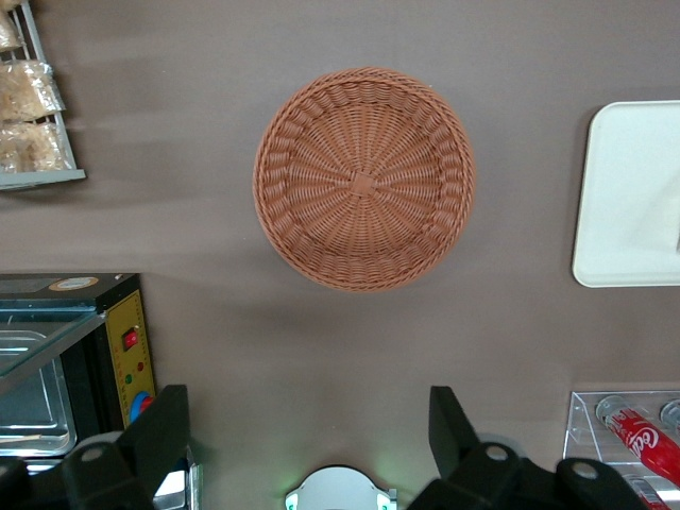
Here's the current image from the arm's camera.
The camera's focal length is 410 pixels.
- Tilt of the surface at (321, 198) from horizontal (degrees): 0
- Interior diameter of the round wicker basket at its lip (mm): 273
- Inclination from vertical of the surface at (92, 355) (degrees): 35
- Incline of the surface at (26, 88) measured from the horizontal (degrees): 7
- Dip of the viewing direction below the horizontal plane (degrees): 76
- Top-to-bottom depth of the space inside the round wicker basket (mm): 46
